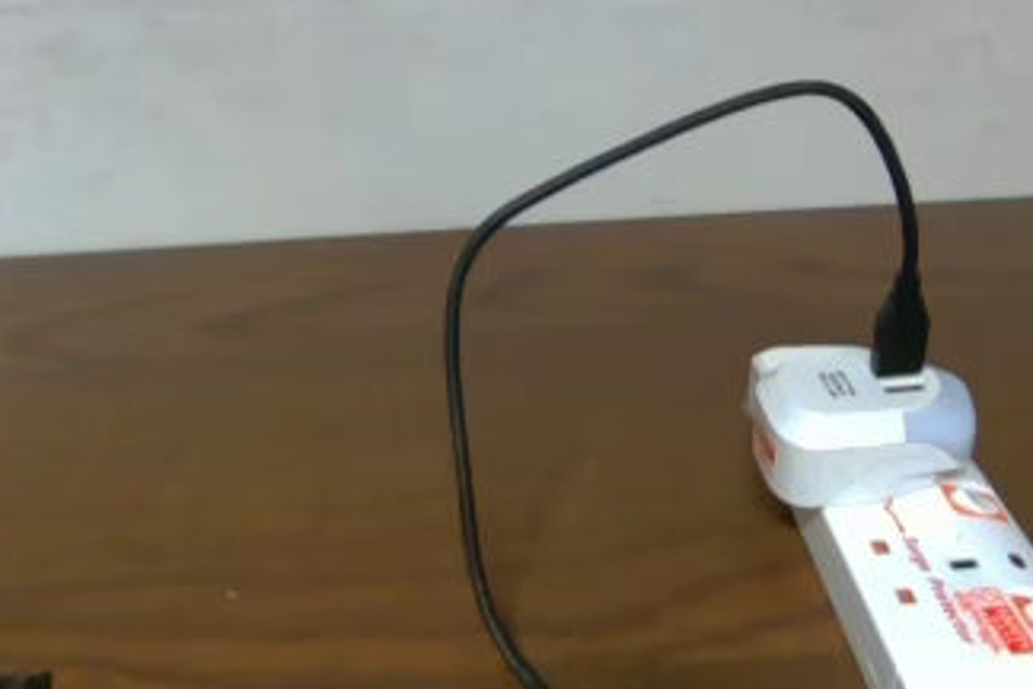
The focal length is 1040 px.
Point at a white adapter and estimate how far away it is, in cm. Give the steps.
Location: (970, 633)
Endpoints: (836, 613), (1017, 526)
Span in the image = sqrt((1017 - 836)^2 + (613 - 526)^2) = 201 px
True span: about 6.0 cm
Depth = focal length * true span / span in the image = 1040 * 6.0 / 201 = 31.0 cm
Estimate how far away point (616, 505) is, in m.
0.381
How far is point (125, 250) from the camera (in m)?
0.609
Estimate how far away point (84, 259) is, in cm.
60.5
